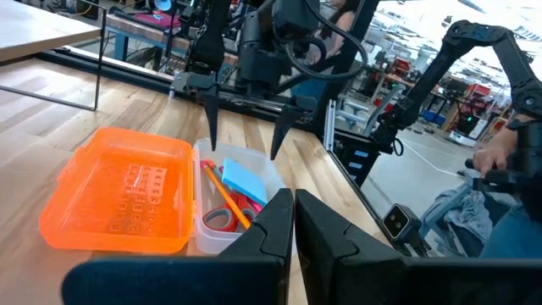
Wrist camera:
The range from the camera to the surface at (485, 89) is 406.0 centimetres.
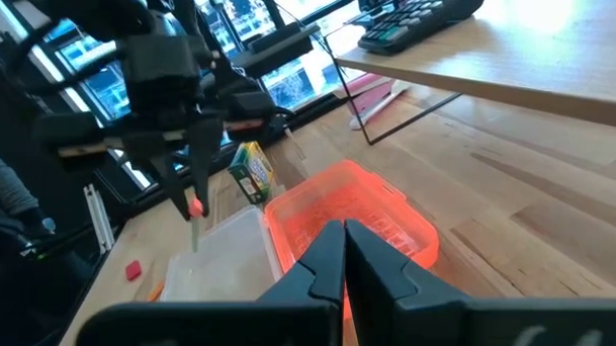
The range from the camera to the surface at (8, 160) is 63.1 centimetres.
